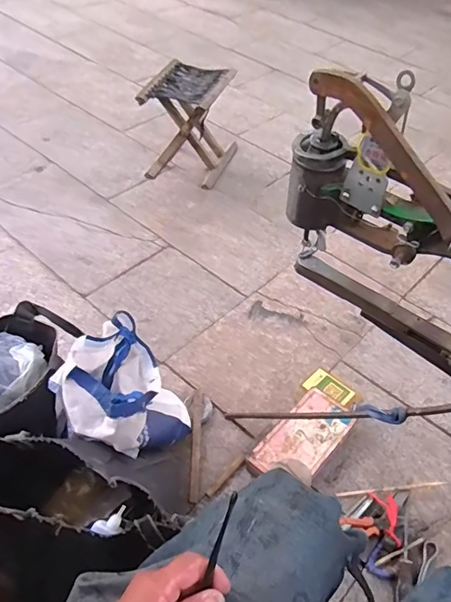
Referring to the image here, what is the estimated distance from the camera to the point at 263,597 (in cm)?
36.7

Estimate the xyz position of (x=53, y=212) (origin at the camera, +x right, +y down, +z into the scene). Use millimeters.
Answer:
(-484, -245, 1367)

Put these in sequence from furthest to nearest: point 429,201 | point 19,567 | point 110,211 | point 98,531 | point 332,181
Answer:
point 110,211
point 19,567
point 98,531
point 332,181
point 429,201

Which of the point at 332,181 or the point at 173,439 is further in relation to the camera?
the point at 173,439

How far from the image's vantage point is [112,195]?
141.7 centimetres

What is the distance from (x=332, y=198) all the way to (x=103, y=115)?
1419 millimetres

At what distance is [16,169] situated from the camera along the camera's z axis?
4.948 feet

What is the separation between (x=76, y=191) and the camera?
1425mm

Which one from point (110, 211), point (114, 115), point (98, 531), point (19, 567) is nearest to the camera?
point (98, 531)

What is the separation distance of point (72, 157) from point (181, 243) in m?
0.52

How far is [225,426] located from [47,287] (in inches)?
22.76

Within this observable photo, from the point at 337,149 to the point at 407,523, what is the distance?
642 millimetres

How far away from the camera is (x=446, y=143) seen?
154.4 cm

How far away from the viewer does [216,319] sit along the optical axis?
1.12m

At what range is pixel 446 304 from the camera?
1170 mm

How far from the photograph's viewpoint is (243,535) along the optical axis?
40.1 centimetres

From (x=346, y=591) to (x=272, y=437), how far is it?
11.21 inches

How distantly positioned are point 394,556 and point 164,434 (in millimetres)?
448

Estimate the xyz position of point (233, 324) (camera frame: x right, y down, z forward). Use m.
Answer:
(0.020, 0.057, 1.107)

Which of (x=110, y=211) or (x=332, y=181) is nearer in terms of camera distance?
(x=332, y=181)

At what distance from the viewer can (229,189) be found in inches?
58.56

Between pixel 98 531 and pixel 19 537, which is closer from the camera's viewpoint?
pixel 98 531

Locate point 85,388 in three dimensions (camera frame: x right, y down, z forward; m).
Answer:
(-0.212, 0.135, 0.706)
